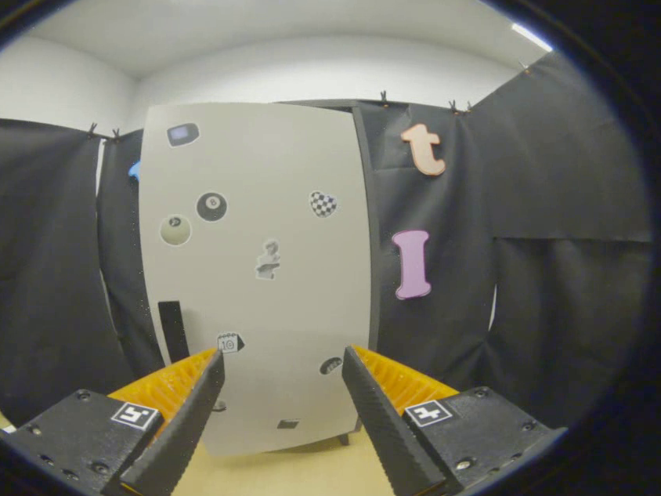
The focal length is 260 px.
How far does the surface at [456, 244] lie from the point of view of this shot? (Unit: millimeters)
The camera is 974 mm from the surface at [456, 244].
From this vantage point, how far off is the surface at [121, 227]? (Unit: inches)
31.7 in from the camera.
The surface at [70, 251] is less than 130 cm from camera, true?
Yes
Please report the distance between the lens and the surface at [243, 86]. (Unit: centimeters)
The surface at [243, 86] sits about 104.2 cm away.
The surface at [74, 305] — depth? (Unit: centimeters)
Somewhere near 59.2 cm.
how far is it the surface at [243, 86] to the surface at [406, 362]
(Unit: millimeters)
roughly 1714 mm
